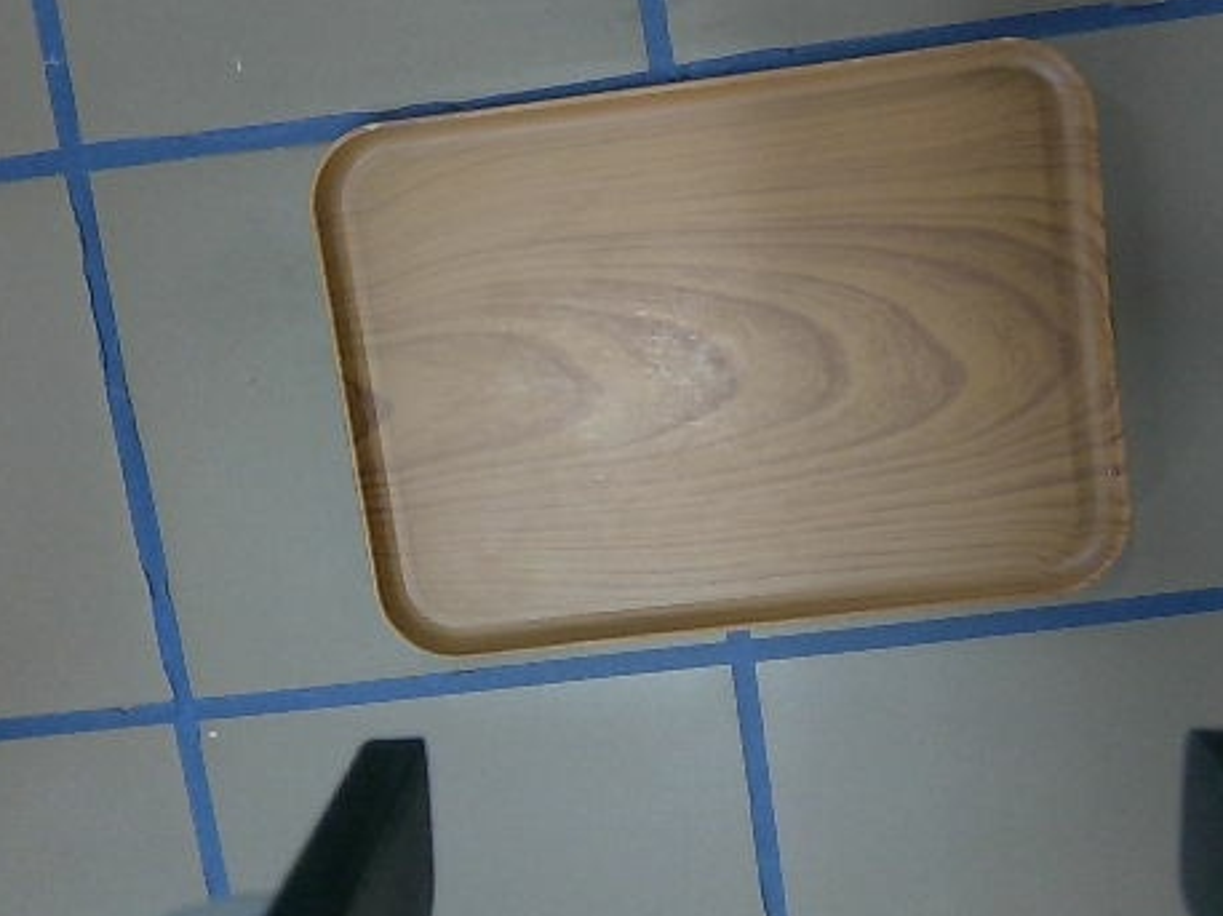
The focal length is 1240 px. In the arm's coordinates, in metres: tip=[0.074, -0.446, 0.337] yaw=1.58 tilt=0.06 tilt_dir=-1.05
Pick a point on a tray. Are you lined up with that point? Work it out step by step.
Tray: pixel (732, 351)
Going straight down, the gripper lands at: (776, 350)
Gap right in the image ≈ -0.017 m
Gap up in the image ≈ 0.000 m
Image right, in the arm's axes = (cos(yaw), sin(yaw)) = (cos(1.58), sin(1.58)) = (-0.009, 1.000)
Image up, in the arm's axes = (-sin(yaw), cos(yaw)) = (-1.000, -0.009)
Move = gap right × image right + gap up × image up = -0.017 × (-0.009, 1.000) + 0.000 × (-1.000, -0.009) = (0.000, -0.017) m
Goal = tip + move = (0.074, -0.446) + (0.000, -0.017) = (0.074, -0.463) m
Distance to move = √(0.000² + (-0.017)²) = 0.017 m
Lined up (within 0.02 m)? 0.017 < 0.02, so yes
